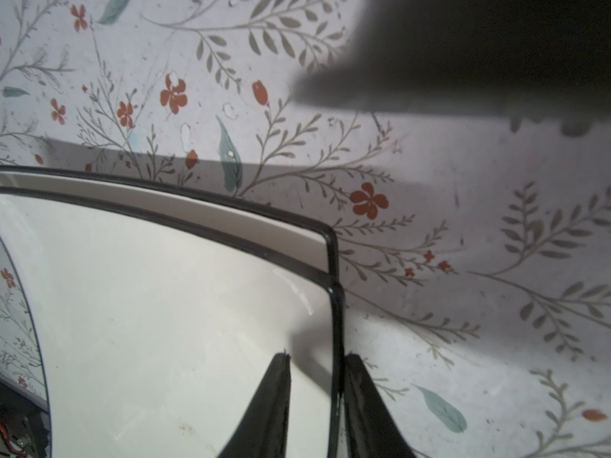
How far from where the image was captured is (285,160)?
11.3cm

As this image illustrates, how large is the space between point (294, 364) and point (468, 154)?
0.102 meters

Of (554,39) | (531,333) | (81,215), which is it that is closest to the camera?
(554,39)

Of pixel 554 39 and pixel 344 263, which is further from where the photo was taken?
pixel 344 263

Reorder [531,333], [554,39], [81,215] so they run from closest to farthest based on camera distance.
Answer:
1. [554,39]
2. [531,333]
3. [81,215]

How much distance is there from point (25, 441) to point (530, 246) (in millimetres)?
479

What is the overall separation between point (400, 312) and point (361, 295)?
0.018 meters

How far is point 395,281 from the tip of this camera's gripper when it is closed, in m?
0.046

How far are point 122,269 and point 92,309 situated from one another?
0.053 m

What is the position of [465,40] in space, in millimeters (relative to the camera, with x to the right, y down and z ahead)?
(52, -57, 79)

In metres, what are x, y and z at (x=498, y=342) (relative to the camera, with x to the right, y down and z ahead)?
(0.076, 0.042, 0.098)

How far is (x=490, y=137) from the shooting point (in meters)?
0.083

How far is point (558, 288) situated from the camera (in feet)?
0.283

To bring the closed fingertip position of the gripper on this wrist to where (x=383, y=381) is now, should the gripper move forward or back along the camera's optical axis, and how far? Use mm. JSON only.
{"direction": "forward", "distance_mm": 27}

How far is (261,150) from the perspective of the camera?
4.58 inches

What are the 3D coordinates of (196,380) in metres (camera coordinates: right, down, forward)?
(-0.058, 0.075, 0.141)

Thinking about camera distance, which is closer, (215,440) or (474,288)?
(474,288)

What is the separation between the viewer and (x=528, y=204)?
0.274ft

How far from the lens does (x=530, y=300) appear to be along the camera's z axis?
0.091 metres

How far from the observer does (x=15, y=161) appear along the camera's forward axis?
192mm

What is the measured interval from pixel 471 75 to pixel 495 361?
102 mm

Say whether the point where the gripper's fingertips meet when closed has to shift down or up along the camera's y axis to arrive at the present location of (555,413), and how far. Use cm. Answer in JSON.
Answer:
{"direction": "down", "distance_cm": 1.9}

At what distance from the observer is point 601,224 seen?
3.05 inches

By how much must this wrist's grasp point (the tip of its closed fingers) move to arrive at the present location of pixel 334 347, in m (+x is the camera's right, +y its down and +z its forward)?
(0.008, -0.007, 0.001)

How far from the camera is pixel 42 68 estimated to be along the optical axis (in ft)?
0.514

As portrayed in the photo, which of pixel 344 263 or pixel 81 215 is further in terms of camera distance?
pixel 81 215

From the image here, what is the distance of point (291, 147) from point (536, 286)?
105mm
